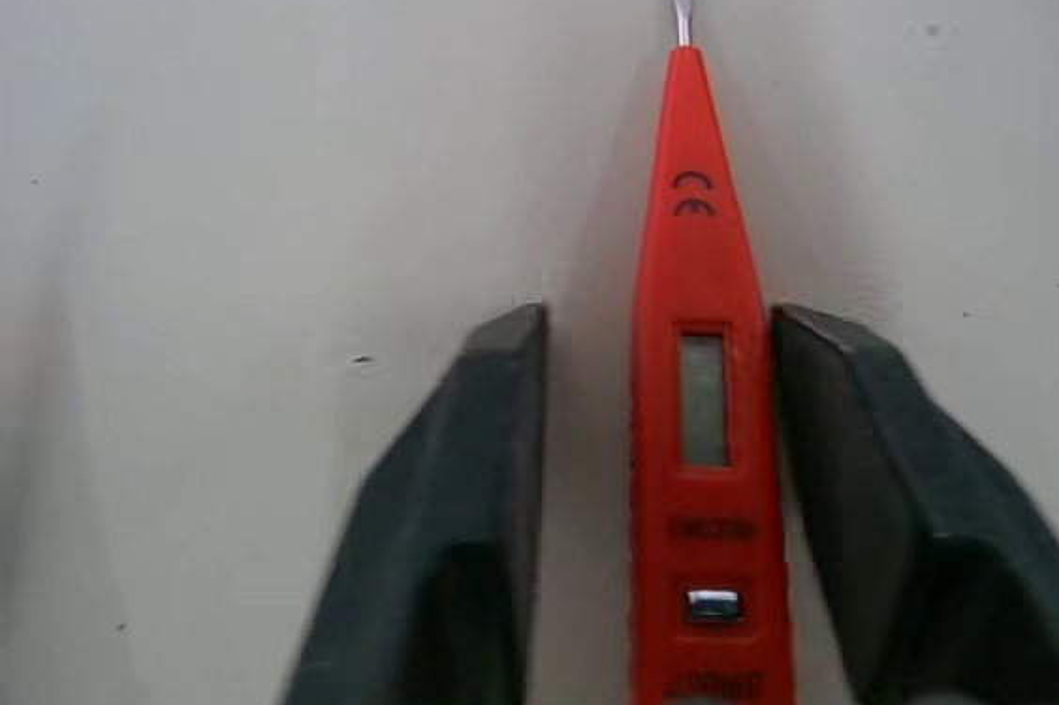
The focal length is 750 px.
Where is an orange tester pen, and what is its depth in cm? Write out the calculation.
Pixel: (700, 407)
Opposite edges: (634, 352), (768, 352)
Size in the image = 768 - 634 = 134 px
Physical size ~ 1.7 cm
Distance = focal length * physical size / size in the image = 750 * 1.7 / 134 = 9.5 cm
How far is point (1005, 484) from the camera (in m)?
0.07
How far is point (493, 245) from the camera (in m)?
0.11
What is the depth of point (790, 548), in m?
0.10
